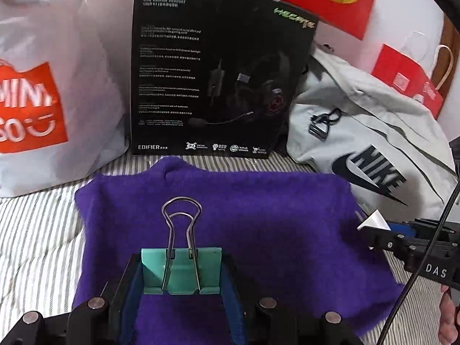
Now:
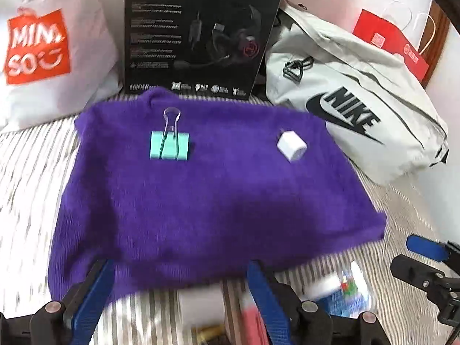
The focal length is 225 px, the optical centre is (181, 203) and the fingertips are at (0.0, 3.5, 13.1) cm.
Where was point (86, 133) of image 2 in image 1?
[92, 219]
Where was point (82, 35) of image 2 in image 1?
[80, 93]
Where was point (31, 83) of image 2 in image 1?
[20, 152]
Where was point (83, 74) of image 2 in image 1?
[82, 139]
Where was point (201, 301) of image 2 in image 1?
out of view
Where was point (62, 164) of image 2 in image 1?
[65, 253]
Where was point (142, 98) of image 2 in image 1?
[155, 170]
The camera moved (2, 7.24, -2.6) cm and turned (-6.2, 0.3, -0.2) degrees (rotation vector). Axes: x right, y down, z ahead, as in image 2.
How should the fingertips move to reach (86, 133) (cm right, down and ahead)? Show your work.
Match in image 1: (92, 219)
Lens distortion: too large to triangulate
Estimated depth ~ 21.6 cm
Right of the camera ~ -10.0 cm
Down from the camera ~ -7.4 cm
From the fingertips = (right, down, depth) - fingertips = (-10.0, -7.4, 21.6) - (0.0, 3.5, 13.1) = (-10.0, -10.9, 8.5) cm
Between the fingers? no
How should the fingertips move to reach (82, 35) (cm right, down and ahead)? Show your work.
Match in image 1: (80, 93)
Lens distortion: too large to triangulate
Estimated depth ~ 17.8 cm
Right of the camera ~ -10.8 cm
Down from the camera ~ -18.4 cm
From the fingertips = (right, down, depth) - fingertips = (-10.8, -18.4, 17.8) - (0.0, 3.5, 13.1) = (-10.8, -21.9, 4.7) cm
Between the fingers? no
